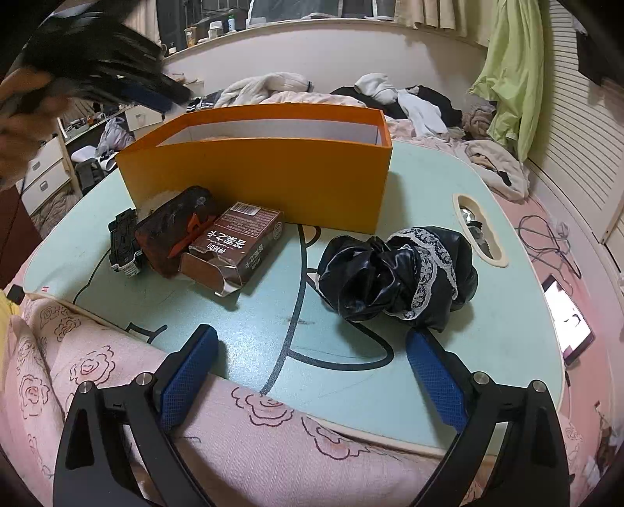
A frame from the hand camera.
### Check if the surface at (405,224) is closer to camera than the mint-green lap table at (487,311).
nope

### Compute the norm of the vector from the surface at (270,411) to the dark fuzzy red-marked block at (171,230). I need it in cm. Answer in a sentence.
The segment joining the surface at (270,411) and the dark fuzzy red-marked block at (171,230) has a length of 11.1 centimeters.

### How far away from the viewer does the dark fuzzy red-marked block at (171,230) sit? I need it in cm. Answer in a sentence.
Measured from the camera, the dark fuzzy red-marked block at (171,230) is 12.4 centimeters away.

### What's the distance between the mint-green lap table at (487,311) and the surface at (405,224)? I need it in cm. Reply in plain English.
Straight-line distance, the mint-green lap table at (487,311) to the surface at (405,224): 9.2 centimeters.

### How far away from the viewer does the surface at (213,260) sit? I need it in cm. Answer in a sentence.
The depth at the surface at (213,260) is 12.3 centimeters.

### Depth check: is the surface at (463,410) in front of the surface at (305,249) from the camera's point of view?
yep

